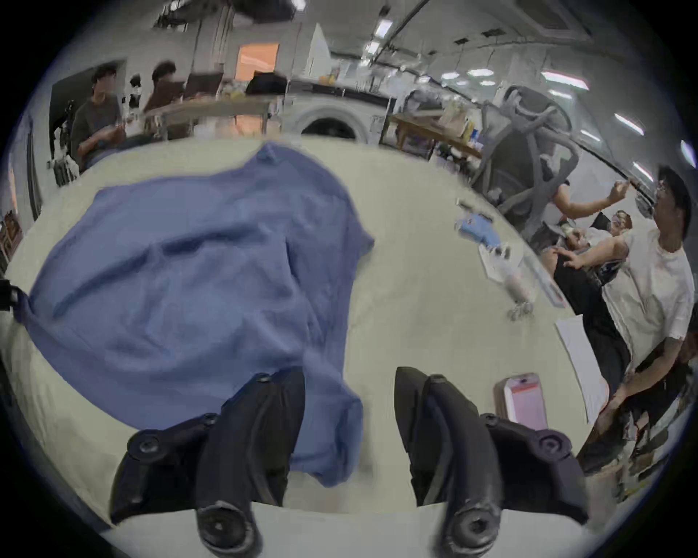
Comparing the point at 409,348 and the point at 393,217, the smaller distance from the camera belongs to the point at 409,348.
Of the point at 341,340 and the point at 449,331, the one sitting further away is the point at 449,331.
From the viewpoint of this photo, the point at 232,257 is 20 cm away.
